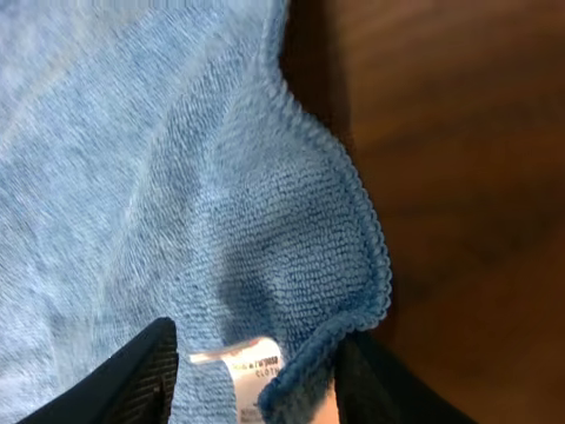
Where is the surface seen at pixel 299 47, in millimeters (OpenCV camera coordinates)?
(4, -40, 94)

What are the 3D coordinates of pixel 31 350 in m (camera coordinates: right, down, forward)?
(-0.115, 0.064, 0.167)

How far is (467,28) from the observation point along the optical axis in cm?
7.5

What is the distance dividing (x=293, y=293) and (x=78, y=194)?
3.97 inches

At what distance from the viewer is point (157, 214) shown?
4.86 inches

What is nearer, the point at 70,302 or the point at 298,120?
the point at 298,120

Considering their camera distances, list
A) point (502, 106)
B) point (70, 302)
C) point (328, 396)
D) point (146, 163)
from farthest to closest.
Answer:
point (70, 302) > point (146, 163) > point (328, 396) > point (502, 106)

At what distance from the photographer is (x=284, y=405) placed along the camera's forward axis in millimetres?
91

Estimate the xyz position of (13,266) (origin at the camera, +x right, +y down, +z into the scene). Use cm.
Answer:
(-12.6, 2.6, 17.0)

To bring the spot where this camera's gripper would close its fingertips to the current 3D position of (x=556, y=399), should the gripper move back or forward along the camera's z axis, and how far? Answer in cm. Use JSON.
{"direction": "back", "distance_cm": 1.8}

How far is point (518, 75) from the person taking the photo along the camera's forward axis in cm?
7.3

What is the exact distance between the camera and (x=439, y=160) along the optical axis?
8.1 cm

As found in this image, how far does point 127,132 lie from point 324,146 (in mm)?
77

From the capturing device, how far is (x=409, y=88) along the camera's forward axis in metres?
0.082

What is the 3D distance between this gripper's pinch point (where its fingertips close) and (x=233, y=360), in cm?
1.9

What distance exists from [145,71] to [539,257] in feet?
0.398

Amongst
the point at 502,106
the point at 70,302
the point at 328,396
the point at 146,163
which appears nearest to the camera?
the point at 502,106

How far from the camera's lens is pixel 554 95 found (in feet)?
0.233

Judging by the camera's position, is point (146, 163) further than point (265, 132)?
Yes

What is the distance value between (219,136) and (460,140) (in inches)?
2.48

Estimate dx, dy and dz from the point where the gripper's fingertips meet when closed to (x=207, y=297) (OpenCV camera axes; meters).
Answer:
(-0.016, -0.009, 0.017)

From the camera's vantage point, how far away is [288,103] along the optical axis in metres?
0.094

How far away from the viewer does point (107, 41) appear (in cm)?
13.1

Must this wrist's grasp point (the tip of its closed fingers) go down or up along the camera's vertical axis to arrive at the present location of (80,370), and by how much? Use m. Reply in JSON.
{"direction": "down", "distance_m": 0.029}

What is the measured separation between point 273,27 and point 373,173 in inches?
1.69

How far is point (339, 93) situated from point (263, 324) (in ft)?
0.206

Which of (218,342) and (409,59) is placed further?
(218,342)
